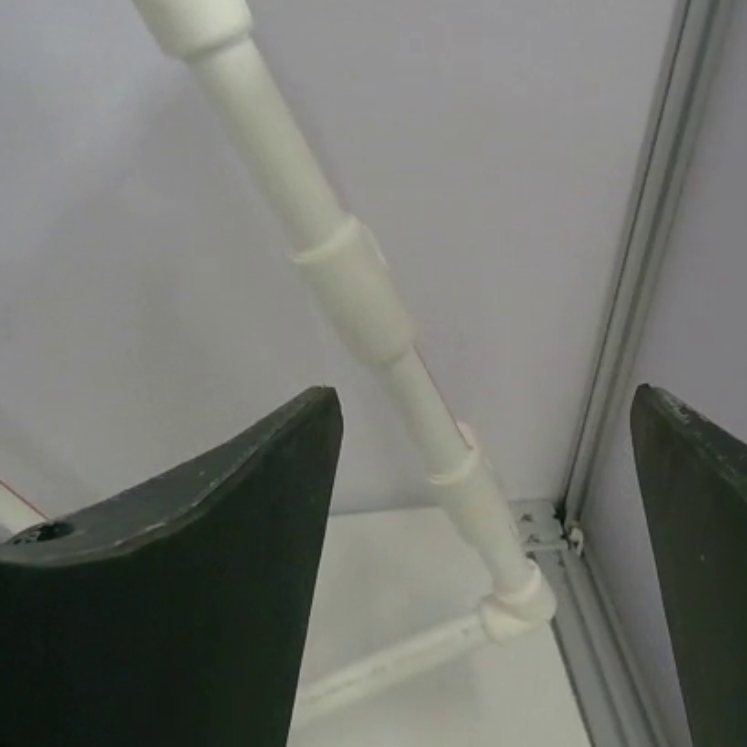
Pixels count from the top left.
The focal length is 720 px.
Question: Should the hand be moved left or right to match up with the socketed pipe near (346, 269)?
Answer: left

Question: depth of the socketed pipe near (346, 269)
Answer: ~29.8 cm

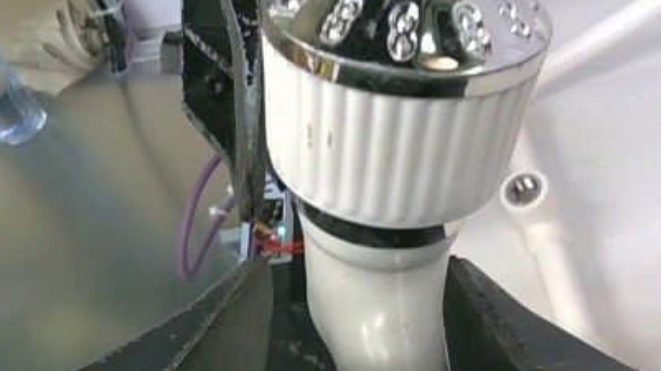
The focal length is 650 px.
Question: depth of the faucet near (394, 104)
Answer: ~8.1 cm

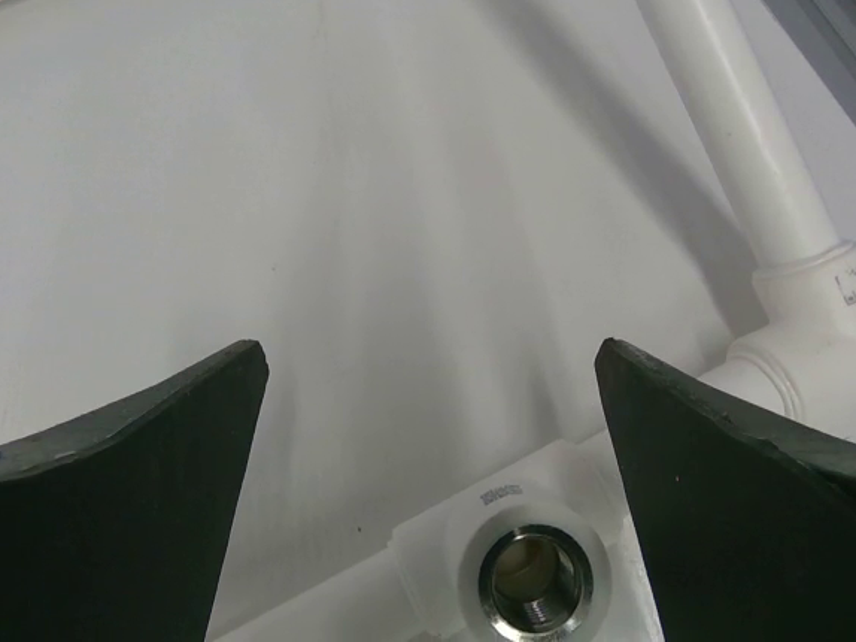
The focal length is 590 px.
Question: depth of the end socket near (534, 577)
Answer: ~14.0 cm

